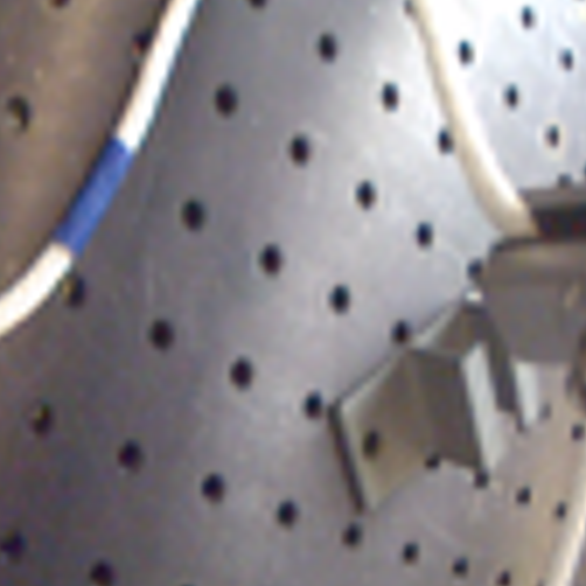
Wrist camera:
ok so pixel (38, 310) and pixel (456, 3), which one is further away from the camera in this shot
pixel (456, 3)
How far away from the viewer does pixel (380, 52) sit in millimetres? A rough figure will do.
218
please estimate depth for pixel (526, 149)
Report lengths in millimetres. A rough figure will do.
254
